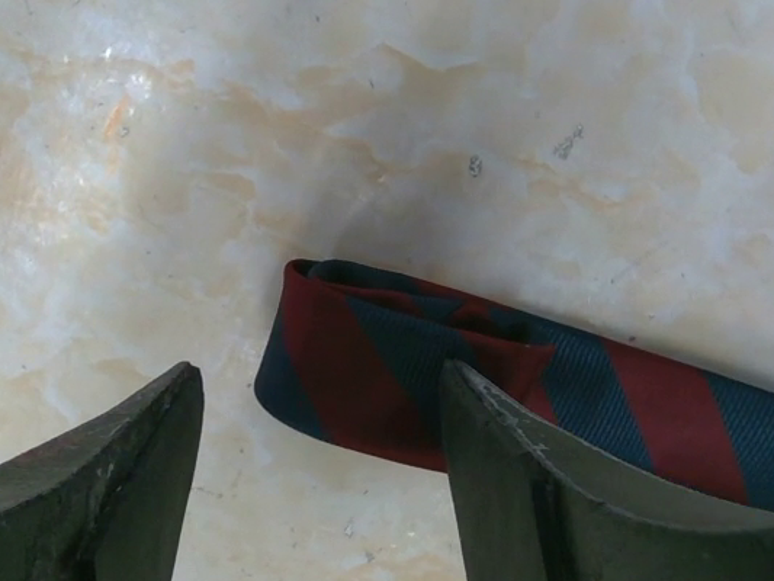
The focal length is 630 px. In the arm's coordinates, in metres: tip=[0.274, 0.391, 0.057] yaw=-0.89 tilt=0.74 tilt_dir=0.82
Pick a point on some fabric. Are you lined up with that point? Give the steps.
Fabric: pixel (373, 324)
Spot straight below the gripper: (329, 357)
Gap right in the image ≈ 0.011 m
Gap up in the image ≈ 0.009 m
Image right, in the arm's axes = (cos(yaw), sin(yaw)) = (cos(-0.89), sin(-0.89)) = (0.629, -0.777)
Image up, in the arm's axes = (-sin(yaw), cos(yaw)) = (0.777, 0.629)
Move = gap right × image right + gap up × image up = 0.011 × (0.629, -0.777) + 0.009 × (0.777, 0.629) = (0.014, -0.003) m
Goal = tip + move = (0.274, 0.391) + (0.014, -0.003) = (0.288, 0.388) m
Length of the move = √(0.014² + (-0.003)²) = 0.014 m
Lined up (within 0.02 m)? 0.014 < 0.02, so yes
